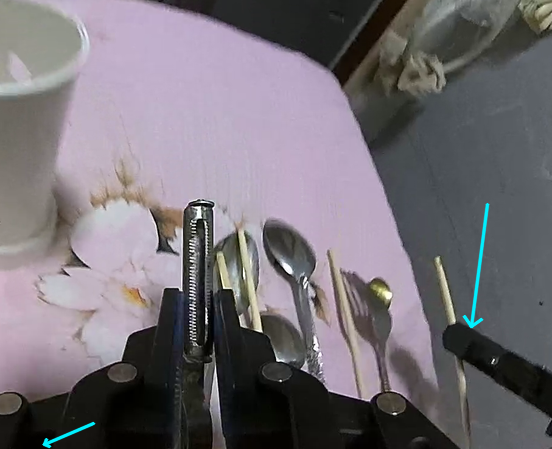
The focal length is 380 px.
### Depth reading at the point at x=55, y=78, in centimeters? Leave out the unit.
8.9

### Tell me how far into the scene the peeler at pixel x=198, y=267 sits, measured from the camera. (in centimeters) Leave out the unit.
11.8

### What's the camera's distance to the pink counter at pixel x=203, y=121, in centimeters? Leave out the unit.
29.4

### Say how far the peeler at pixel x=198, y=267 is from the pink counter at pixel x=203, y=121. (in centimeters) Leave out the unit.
20.4

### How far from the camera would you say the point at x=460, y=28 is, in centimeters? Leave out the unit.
69.4

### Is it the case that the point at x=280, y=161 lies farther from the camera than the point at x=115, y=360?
yes

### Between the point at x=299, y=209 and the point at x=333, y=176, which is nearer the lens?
point at x=299, y=209

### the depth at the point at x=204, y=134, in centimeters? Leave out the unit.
28.7

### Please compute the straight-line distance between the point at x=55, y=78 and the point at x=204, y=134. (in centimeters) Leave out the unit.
20.1

